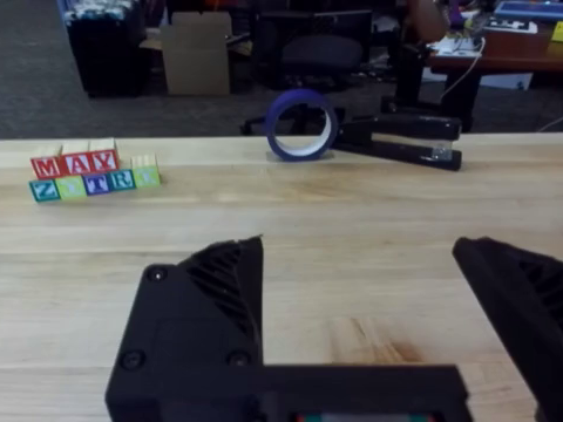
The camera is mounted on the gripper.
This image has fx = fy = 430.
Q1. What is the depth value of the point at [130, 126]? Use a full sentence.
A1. The z-distance from the camera to the point at [130, 126] is 9 ft.

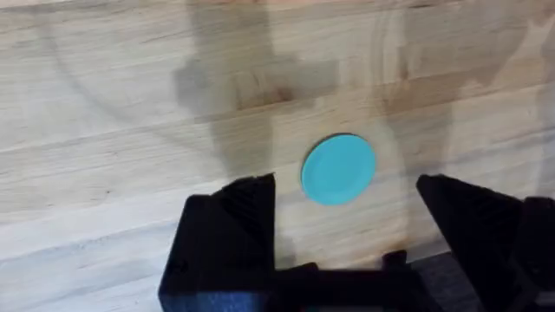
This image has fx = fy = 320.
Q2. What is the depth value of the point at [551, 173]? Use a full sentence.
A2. The z-distance from the camera to the point at [551, 173] is 2 ft.

